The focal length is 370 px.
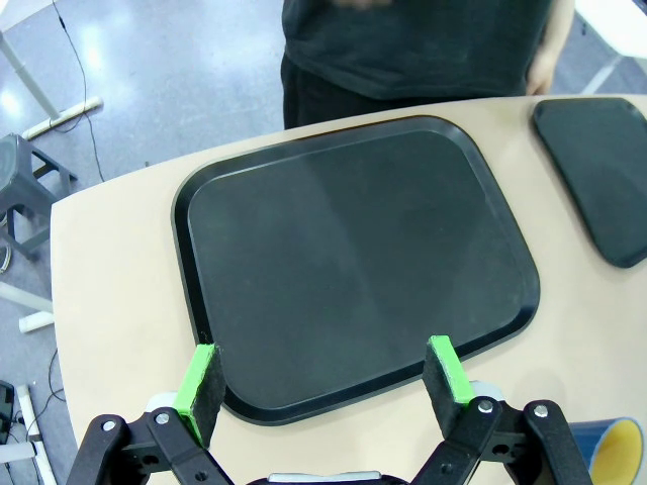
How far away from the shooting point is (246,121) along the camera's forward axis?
143.1 cm

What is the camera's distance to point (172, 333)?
1.038 feet

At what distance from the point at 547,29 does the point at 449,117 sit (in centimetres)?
23.9

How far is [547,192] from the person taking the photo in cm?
39.6

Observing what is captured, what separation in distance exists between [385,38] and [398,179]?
0.553ft

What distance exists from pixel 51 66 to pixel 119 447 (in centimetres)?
241.5

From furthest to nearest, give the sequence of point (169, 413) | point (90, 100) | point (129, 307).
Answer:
point (90, 100), point (129, 307), point (169, 413)

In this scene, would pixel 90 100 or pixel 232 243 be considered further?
pixel 90 100

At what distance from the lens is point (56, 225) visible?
343 millimetres

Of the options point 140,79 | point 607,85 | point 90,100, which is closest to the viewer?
point 90,100

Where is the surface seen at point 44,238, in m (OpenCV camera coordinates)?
(-1.055, -0.037, 1.109)

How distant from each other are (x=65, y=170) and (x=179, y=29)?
0.99 meters

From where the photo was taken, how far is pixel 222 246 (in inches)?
13.54

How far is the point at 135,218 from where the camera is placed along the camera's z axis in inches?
13.86

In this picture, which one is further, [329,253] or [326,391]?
[329,253]

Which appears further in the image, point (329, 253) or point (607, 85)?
point (607, 85)

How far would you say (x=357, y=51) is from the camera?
1.296 feet

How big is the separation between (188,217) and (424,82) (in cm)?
32.6

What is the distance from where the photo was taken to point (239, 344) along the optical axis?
1.034ft

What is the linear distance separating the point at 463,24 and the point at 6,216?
61.47 inches

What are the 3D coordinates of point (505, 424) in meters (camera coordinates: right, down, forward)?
(0.054, 0.052, 0.089)

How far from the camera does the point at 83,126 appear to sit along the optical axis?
1400 millimetres

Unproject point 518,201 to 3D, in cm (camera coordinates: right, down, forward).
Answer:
(23.0, -5.6, 38.8)
